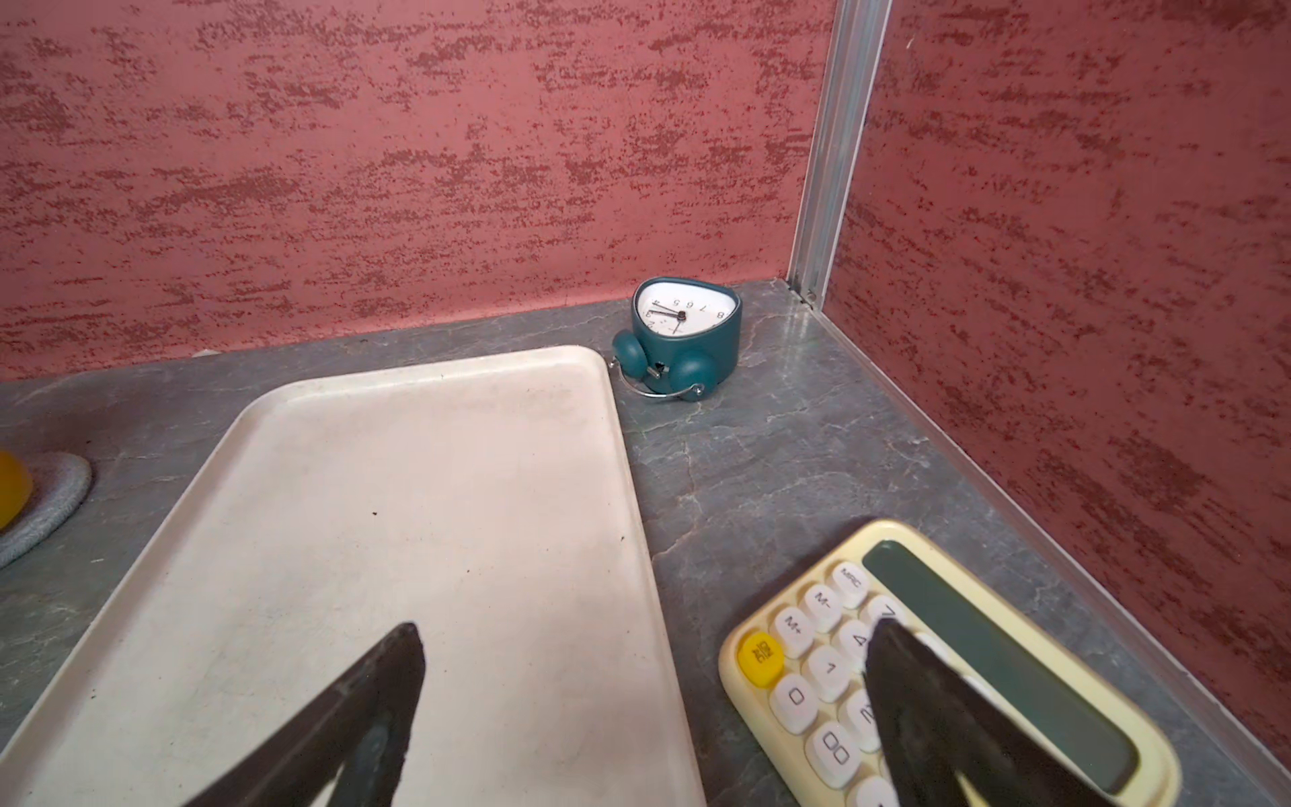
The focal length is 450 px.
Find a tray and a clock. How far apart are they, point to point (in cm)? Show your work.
Tray: at (419, 489), depth ~ 28.8 cm
Clock: at (681, 335), depth ~ 32.7 cm
Offset in the image plane ~ 19.5 cm
Depth offset = 32.7 - 28.8 = 3.9 cm
Straight-line distance = sqrt(offset in the image plane**2 + depth offset**2) = sqrt(19.5**2 + 3.9**2) = 19.9 cm
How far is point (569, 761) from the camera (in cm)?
18.2
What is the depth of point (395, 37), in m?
0.341
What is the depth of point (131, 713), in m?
0.199
